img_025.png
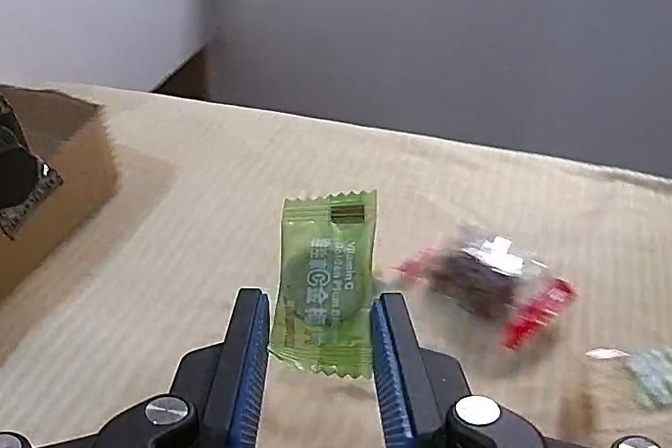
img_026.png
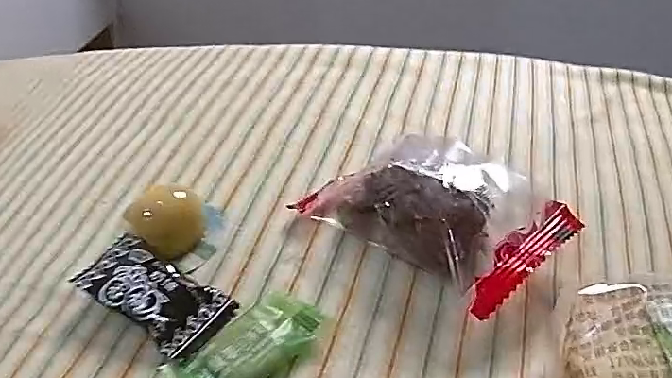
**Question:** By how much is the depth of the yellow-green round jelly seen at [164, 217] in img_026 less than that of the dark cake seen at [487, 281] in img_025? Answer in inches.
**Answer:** 3

